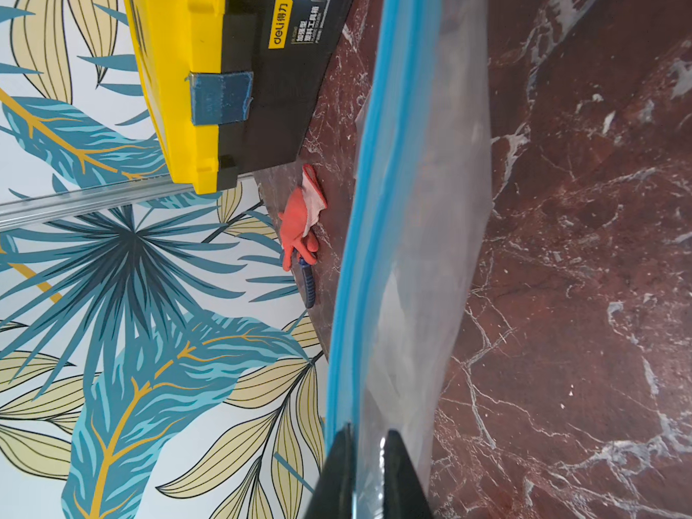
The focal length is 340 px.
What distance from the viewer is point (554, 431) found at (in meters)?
0.271

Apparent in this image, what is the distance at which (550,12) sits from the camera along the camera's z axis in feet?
0.621

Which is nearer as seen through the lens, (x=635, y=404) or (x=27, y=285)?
(x=635, y=404)

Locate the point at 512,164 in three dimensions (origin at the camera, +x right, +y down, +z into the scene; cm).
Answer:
(11.9, -6.3, 23.7)

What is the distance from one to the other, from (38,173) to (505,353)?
79.4 cm

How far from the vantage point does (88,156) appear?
64.6 cm

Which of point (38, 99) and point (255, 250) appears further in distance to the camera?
point (255, 250)

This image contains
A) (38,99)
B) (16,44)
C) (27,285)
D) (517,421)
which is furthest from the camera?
(27,285)

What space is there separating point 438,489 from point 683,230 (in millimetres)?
424

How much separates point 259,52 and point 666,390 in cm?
39.6

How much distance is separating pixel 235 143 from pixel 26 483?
0.604m

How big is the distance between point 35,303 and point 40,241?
114mm

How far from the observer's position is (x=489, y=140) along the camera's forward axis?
9.70 inches

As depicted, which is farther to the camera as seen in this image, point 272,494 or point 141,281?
point 141,281

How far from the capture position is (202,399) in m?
0.691

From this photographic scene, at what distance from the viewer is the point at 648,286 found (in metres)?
0.186

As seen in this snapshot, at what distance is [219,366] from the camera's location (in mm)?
719

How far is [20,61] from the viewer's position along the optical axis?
18.31 inches

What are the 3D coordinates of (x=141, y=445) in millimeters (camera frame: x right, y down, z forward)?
(-358, 306, 638)

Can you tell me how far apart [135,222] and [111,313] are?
184mm

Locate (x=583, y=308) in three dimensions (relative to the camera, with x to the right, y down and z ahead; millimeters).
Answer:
(159, 30, 223)

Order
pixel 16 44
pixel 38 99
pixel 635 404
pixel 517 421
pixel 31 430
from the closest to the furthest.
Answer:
1. pixel 635 404
2. pixel 517 421
3. pixel 16 44
4. pixel 38 99
5. pixel 31 430

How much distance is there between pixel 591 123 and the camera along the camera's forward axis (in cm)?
18.8
